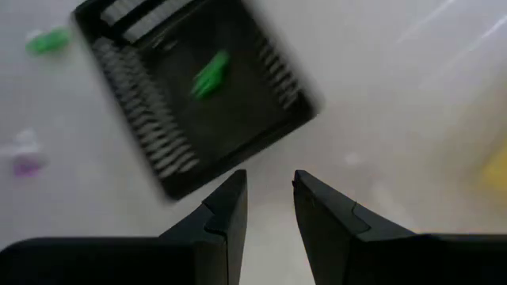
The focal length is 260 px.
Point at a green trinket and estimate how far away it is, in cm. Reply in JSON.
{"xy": [210, 75], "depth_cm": 20.2}
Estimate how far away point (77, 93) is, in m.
0.238
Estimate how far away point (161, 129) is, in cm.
19.2
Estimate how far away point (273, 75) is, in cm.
20.2
